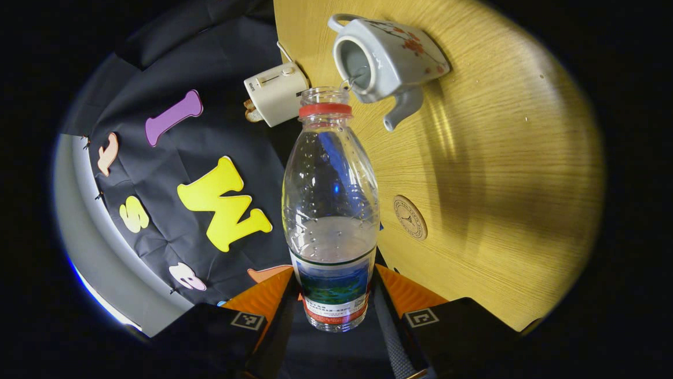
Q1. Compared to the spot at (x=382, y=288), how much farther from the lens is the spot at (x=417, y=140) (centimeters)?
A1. 6.9 cm.

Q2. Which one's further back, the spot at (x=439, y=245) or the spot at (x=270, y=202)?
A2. The spot at (x=270, y=202).

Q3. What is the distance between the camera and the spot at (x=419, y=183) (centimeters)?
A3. 21.4 cm.

